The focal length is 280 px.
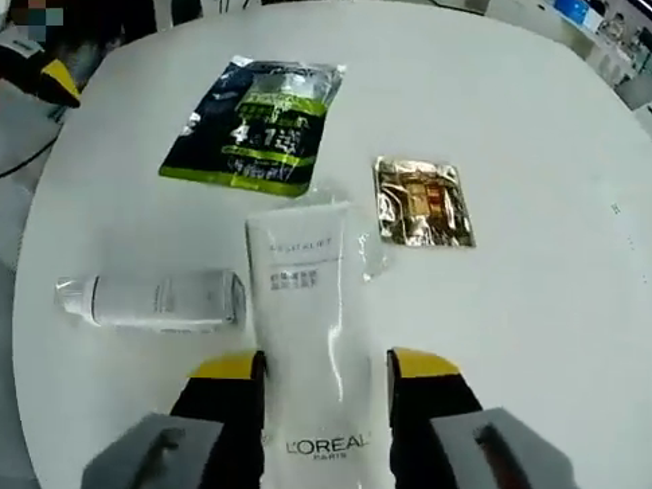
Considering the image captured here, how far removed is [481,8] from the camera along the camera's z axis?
6.765 ft

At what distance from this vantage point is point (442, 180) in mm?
180

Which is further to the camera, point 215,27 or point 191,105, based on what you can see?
point 215,27

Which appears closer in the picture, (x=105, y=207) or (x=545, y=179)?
(x=105, y=207)

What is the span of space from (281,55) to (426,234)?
0.771 ft

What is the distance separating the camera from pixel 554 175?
7.57 inches

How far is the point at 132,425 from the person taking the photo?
0.350 feet

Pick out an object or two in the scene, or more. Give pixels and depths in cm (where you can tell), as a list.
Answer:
- gold packet (425,202): 17.2 cm
- desk (570,308)
- white bottle (155,300): 11.5 cm
- white tube (309,348)

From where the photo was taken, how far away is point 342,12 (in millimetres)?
313

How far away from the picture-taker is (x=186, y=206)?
6.53 inches

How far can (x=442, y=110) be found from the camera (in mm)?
215

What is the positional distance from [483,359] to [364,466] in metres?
0.085

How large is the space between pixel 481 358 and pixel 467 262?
0.058 metres

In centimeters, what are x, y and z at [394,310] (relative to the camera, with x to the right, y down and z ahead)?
(3.6, 3.5, 14.3)

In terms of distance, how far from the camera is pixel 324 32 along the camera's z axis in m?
0.274

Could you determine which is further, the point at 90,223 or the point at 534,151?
the point at 534,151

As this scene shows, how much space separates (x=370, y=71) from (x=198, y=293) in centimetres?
24.5

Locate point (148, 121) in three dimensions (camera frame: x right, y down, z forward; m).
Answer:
(-0.162, -0.109, 0.202)
